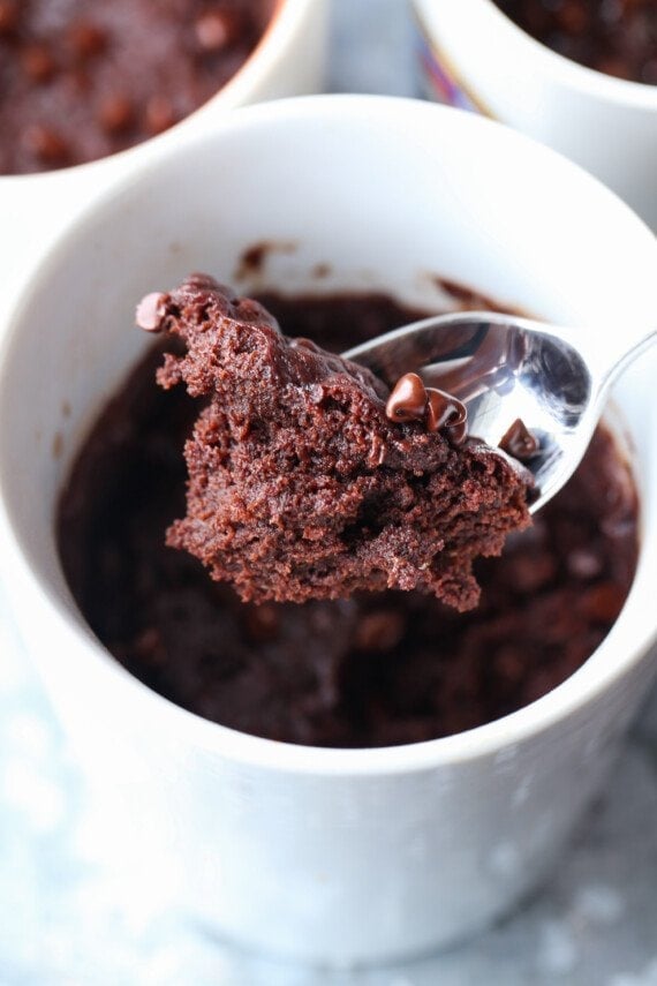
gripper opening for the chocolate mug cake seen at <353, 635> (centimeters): 7.0
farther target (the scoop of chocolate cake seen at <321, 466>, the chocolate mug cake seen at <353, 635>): chocolate mug cake
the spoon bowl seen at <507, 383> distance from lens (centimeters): 26.6
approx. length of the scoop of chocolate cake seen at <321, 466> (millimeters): 46
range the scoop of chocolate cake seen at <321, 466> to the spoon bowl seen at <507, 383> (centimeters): 3.6
